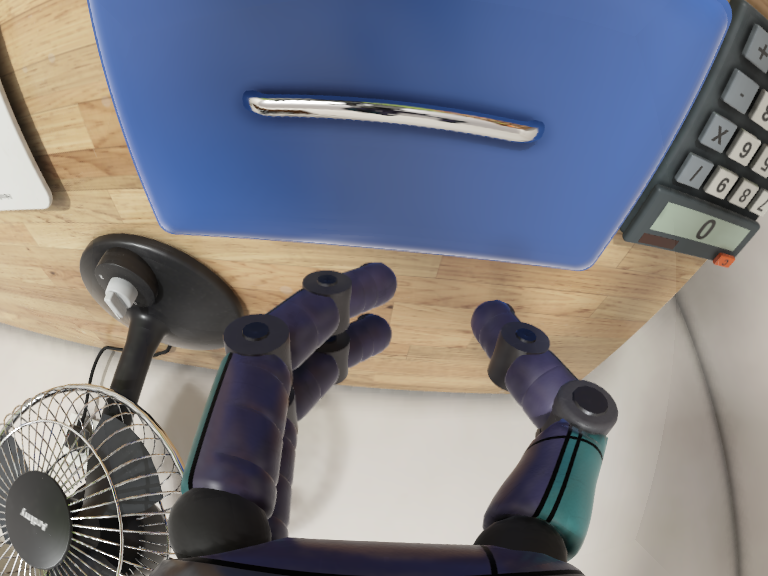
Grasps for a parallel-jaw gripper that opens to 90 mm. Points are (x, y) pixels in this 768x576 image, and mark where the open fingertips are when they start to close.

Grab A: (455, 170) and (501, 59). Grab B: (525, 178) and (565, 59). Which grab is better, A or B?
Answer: A

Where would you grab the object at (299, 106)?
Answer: [[390, 143], [400, 67]]

